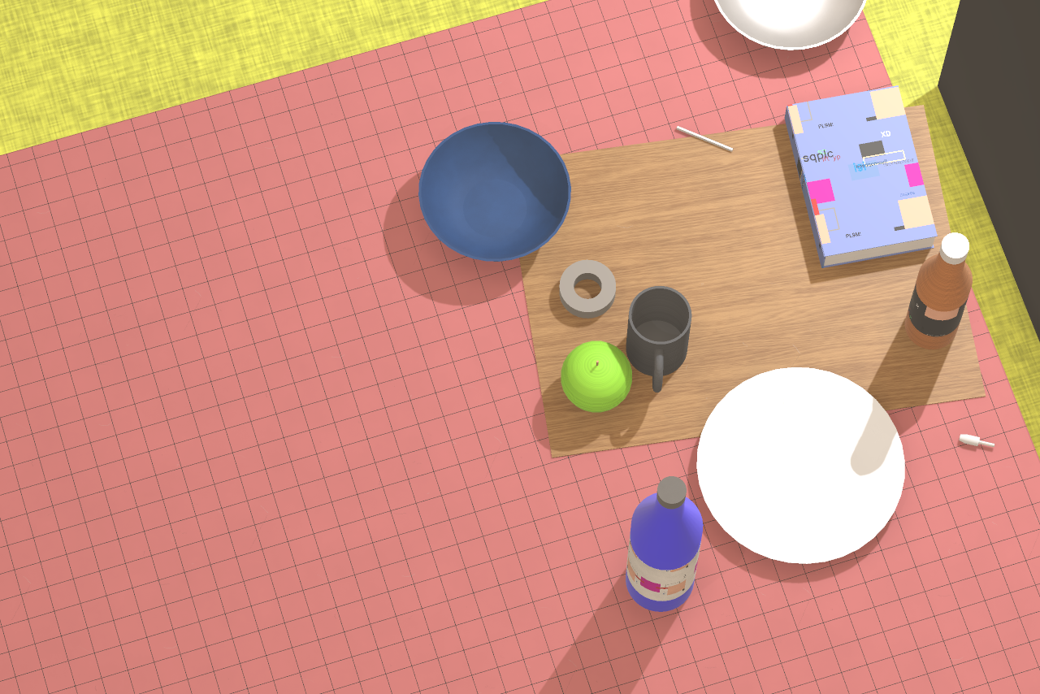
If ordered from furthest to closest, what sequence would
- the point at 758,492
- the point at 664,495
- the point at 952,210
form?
the point at 952,210, the point at 758,492, the point at 664,495

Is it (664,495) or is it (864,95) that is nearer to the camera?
(664,495)

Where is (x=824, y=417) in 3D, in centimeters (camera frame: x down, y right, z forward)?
(7.9, 34.2, 394.2)

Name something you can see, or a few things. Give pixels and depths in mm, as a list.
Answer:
- book (860, 176): 4017 mm
- plug (973, 440): 3929 mm

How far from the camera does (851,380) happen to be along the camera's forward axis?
13.003 feet

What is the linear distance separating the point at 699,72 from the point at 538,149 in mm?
226

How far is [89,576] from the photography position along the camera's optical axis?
3877 mm

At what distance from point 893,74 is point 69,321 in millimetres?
1336

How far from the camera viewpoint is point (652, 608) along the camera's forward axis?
3.86 m

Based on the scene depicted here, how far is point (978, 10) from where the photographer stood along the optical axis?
4.46 m

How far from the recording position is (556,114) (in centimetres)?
408.4

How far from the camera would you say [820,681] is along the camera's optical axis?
3.84 m

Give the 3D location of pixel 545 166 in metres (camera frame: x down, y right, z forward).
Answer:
(-0.206, 0.029, 4.027)

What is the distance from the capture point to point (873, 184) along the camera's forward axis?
401.4cm

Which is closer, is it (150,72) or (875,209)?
(875,209)

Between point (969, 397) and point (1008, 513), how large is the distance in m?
0.14

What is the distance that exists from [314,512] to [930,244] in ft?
2.52

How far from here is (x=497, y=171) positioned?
4.05 meters
